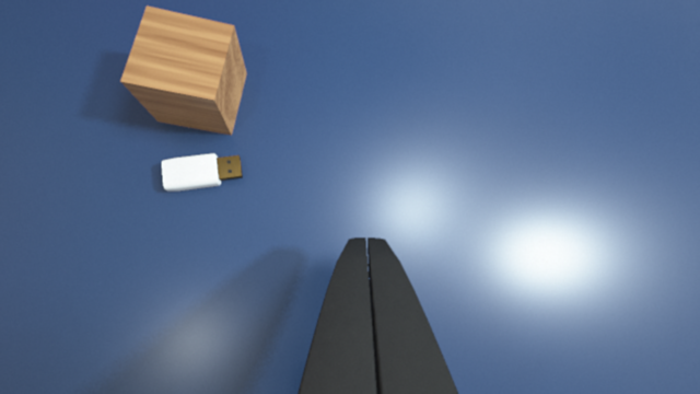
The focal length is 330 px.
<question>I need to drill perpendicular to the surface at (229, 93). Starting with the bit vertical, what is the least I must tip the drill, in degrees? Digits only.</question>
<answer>90</answer>
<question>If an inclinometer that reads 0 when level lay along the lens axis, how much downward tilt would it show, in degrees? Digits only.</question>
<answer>75</answer>
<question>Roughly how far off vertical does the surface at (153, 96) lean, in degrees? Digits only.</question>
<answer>0</answer>
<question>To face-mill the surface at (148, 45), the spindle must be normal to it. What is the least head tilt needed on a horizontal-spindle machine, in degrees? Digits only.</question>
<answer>90</answer>
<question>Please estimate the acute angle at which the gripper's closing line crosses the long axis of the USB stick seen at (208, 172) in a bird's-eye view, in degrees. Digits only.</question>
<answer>11</answer>
